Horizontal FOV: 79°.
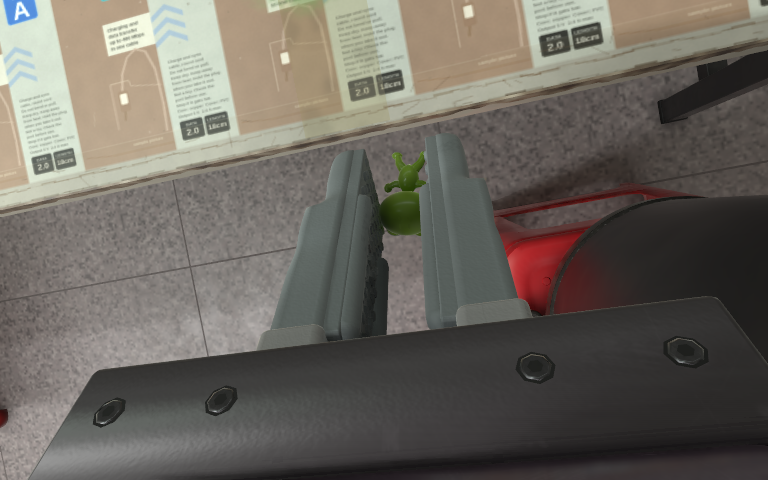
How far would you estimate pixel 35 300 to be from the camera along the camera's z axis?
1126 millimetres

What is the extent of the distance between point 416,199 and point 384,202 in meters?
0.01

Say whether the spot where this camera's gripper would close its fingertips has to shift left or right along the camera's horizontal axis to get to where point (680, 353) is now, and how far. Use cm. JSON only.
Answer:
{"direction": "right", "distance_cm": 3.0}

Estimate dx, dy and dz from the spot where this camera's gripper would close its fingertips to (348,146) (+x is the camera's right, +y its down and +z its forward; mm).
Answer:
(-81, -177, 834)

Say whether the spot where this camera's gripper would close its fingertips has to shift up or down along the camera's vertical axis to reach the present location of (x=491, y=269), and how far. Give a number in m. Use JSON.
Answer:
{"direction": "down", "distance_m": 0.025}

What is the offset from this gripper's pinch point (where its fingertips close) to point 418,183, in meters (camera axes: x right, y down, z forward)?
(0.005, 0.001, -0.001)

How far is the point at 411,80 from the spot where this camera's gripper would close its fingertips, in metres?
0.12

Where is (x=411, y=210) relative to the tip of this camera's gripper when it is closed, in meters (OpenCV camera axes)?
(0.002, 0.010, -0.008)

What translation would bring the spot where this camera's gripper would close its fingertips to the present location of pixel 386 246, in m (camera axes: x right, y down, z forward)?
(-0.001, 0.033, 0.834)

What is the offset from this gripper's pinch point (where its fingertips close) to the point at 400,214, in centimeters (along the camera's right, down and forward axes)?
(-0.1, 1.1, -0.7)

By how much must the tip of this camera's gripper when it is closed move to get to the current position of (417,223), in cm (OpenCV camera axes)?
(0.4, 1.4, -0.6)

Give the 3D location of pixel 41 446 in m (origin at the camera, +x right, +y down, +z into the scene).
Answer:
(-0.838, 0.505, 1.148)

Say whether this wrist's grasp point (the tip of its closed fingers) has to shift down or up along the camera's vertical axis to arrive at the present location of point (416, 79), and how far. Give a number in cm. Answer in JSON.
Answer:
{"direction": "up", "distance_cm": 6.6}

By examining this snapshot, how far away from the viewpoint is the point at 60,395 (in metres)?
1.13

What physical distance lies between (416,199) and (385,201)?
0.40 inches

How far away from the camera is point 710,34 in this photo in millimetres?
226

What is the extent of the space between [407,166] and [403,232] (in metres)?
0.02

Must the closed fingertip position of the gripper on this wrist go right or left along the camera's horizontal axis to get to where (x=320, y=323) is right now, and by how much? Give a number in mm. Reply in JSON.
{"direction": "left", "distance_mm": 18}

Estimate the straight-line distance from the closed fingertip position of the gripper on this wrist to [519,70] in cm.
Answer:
12.8

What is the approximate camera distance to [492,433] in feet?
0.18
